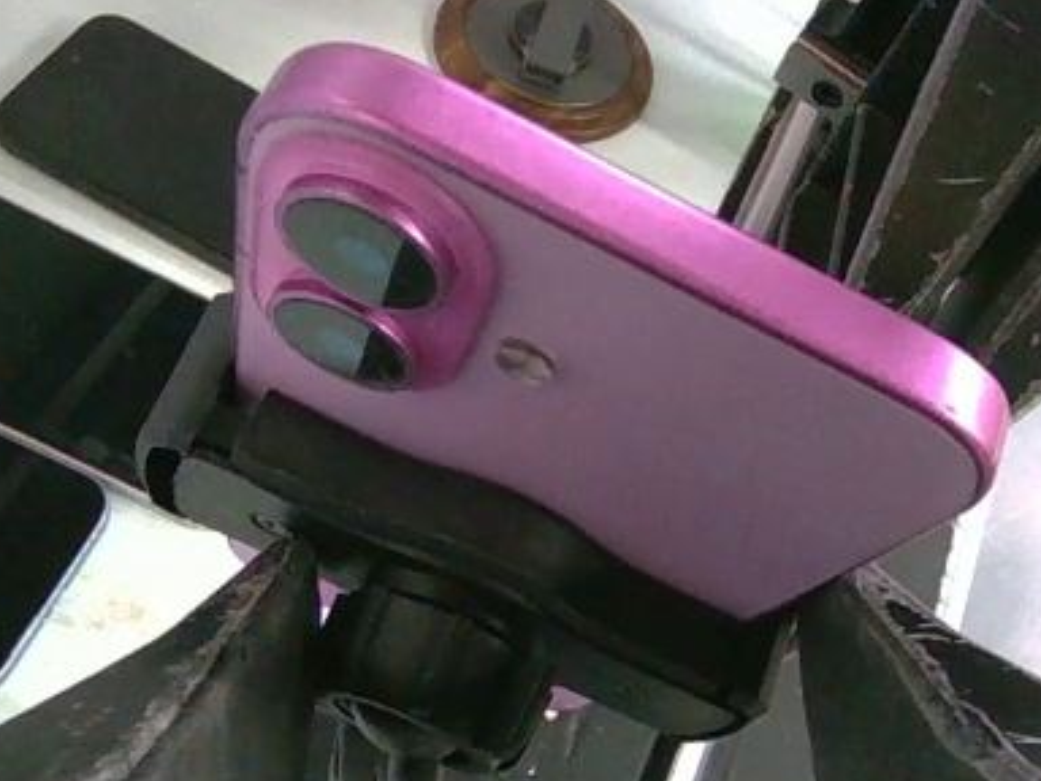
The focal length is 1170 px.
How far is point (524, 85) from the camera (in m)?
0.47
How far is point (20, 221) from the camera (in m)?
0.37
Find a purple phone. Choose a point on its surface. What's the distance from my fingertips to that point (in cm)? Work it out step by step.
Where the fingertips would meet: pixel (574, 565), depth ≈ 14.9 cm
Purple phone: pixel (502, 307), depth ≈ 10.1 cm
Forward = object depth - fingertip depth = 10.1 - 14.9 = -4.8 cm
Right of the fingertips ≈ -0.5 cm
Down from the fingertips ≈ -2.8 cm
Total distance = √(forward² + right² + down²) = √((-4.8)² + (-0.5)² + (-2.8)²) = 5.6 cm
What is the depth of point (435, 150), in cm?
9.0
